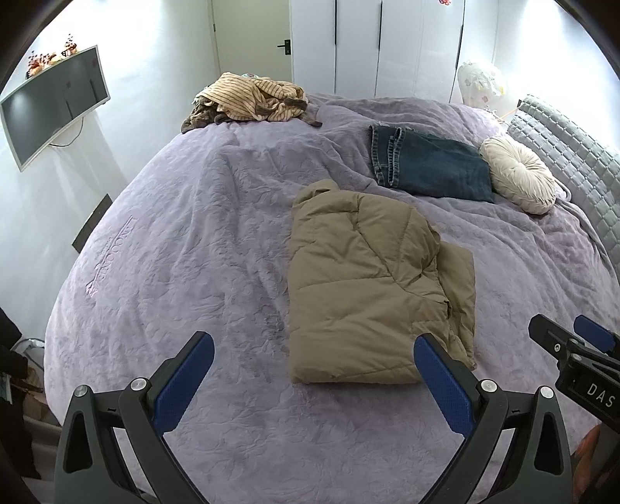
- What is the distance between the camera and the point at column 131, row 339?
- 364 millimetres
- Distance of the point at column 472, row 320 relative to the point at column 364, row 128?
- 605 millimetres
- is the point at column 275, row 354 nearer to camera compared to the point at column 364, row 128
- Yes
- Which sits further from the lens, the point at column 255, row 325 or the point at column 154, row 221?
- The point at column 154, row 221
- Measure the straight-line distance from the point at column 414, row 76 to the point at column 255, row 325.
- 2525 millimetres
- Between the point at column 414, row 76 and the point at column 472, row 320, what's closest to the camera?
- The point at column 472, row 320
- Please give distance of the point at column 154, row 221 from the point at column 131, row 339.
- 329 millimetres
